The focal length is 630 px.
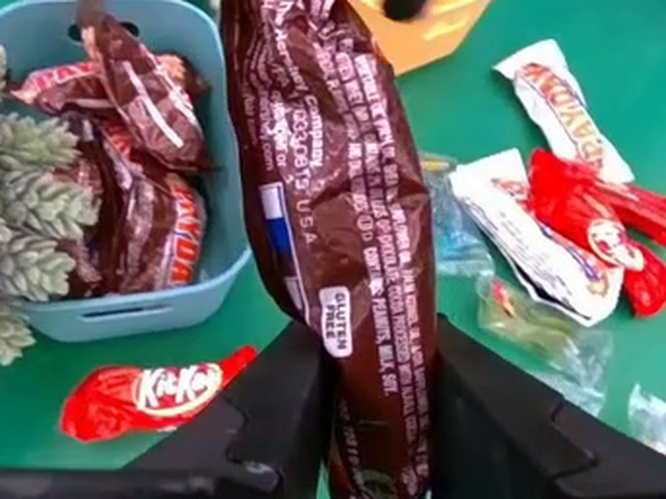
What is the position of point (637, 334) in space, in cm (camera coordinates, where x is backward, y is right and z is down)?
(-32.2, 15.1, 4.2)

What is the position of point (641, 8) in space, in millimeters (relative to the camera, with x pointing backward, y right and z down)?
(-463, 223, -175)

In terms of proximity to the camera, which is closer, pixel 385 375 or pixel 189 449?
pixel 189 449

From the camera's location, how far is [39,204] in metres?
0.183

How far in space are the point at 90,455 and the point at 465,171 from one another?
0.724 feet

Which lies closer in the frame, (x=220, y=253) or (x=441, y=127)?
(x=220, y=253)

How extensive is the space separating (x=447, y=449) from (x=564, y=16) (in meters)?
0.426

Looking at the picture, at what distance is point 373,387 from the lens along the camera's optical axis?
0.282 feet

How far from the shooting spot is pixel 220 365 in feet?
0.821

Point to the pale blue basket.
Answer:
(218, 274)

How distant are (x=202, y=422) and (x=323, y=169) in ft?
0.119

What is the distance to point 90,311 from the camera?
0.707 ft

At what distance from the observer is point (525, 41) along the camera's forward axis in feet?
1.372

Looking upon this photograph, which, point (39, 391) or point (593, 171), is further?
point (593, 171)

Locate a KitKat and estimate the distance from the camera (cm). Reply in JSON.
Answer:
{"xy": [150, 393], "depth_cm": 23.1}

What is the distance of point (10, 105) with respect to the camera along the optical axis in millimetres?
266

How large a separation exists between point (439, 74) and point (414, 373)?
1.079ft

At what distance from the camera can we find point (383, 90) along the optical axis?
8.5 centimetres

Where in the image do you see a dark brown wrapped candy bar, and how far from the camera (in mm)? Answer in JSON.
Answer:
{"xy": [325, 169], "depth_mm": 84}

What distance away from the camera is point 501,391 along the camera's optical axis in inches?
3.02
